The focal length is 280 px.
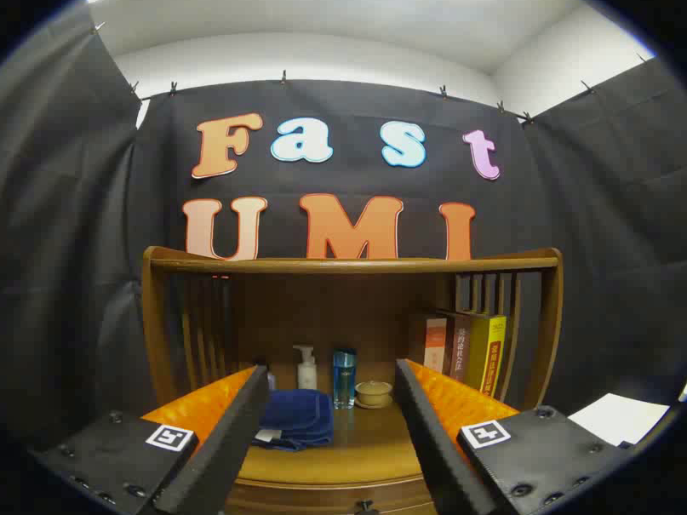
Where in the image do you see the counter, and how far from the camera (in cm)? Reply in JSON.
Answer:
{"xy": [363, 450], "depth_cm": 39.7}

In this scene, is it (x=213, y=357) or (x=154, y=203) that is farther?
(x=154, y=203)

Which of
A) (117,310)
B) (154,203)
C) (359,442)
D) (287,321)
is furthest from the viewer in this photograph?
(154,203)

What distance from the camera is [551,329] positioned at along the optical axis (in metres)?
0.329

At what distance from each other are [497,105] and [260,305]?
1.823 m

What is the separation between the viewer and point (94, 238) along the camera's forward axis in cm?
69.1

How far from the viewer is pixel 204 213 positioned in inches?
34.86

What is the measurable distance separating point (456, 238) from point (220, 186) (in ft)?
2.954

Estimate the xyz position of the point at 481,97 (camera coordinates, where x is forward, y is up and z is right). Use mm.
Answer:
(1288, 1127, 874)

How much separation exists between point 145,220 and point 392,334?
37.44 inches

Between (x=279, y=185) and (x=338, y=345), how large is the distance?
64.4 centimetres

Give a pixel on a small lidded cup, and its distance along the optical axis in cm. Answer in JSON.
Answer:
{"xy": [374, 393], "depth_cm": 55.9}

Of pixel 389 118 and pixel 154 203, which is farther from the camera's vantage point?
pixel 389 118

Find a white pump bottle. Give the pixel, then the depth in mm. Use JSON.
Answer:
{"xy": [306, 368], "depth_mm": 596}

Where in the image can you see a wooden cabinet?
[337, 514]

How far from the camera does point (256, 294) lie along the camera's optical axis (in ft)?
2.095

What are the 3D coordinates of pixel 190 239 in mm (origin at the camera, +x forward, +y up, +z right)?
(868, 72, -533)

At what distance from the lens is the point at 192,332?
384mm

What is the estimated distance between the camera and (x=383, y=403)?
568mm

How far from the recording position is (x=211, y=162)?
92.2cm

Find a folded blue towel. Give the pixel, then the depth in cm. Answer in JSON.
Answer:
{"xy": [294, 420], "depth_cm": 42.1}

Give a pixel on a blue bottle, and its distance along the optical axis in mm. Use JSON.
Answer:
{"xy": [344, 378], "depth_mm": 583}

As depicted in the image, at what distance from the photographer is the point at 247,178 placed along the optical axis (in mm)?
922
